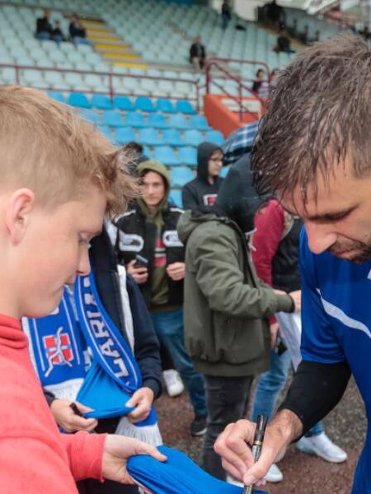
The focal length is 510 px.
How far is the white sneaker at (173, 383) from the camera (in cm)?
414.1
